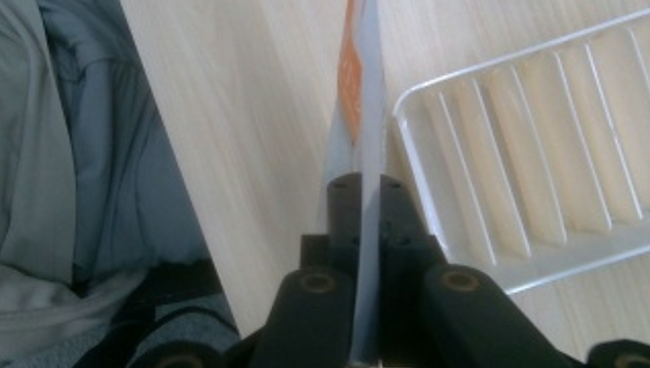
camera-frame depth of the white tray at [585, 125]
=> Around 30.0 centimeters.
